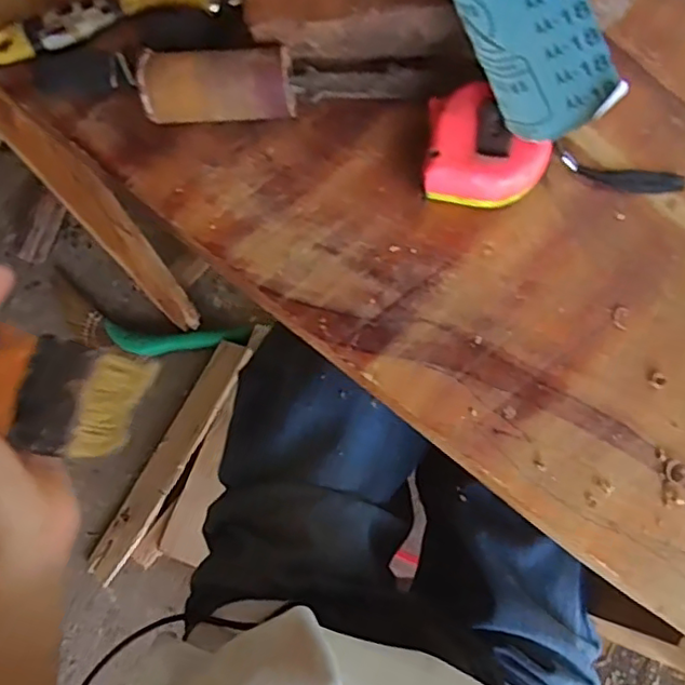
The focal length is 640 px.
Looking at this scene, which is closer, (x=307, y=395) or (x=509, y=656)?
(x=509, y=656)

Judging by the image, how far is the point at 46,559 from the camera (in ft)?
1.035

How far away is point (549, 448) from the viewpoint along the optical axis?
339 mm

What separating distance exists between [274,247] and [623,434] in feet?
0.723

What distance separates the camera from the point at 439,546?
23.45 inches

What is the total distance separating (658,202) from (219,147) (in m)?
0.258

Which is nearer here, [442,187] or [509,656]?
[442,187]

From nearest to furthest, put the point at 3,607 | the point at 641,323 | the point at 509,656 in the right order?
1. the point at 3,607
2. the point at 641,323
3. the point at 509,656

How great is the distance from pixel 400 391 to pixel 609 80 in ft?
0.674

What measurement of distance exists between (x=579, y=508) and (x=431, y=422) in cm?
9.1

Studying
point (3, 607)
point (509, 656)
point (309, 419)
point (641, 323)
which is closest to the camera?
point (3, 607)

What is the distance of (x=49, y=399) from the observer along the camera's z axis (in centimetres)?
32.4

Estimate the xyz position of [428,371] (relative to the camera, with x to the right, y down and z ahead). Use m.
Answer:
(0.048, 0.017, 0.354)

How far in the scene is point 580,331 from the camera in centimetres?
35.7

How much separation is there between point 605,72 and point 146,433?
1.059 metres

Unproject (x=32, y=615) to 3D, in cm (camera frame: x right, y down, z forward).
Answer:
(-15.5, 13.8, 31.7)

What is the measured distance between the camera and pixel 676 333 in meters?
0.356

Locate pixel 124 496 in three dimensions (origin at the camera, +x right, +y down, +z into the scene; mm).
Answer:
(-404, 289, 1191)

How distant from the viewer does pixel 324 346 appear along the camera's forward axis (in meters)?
0.360

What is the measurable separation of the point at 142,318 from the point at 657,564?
1.118m

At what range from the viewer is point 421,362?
35.5cm

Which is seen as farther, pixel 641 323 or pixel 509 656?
pixel 509 656

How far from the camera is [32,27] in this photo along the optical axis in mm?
402
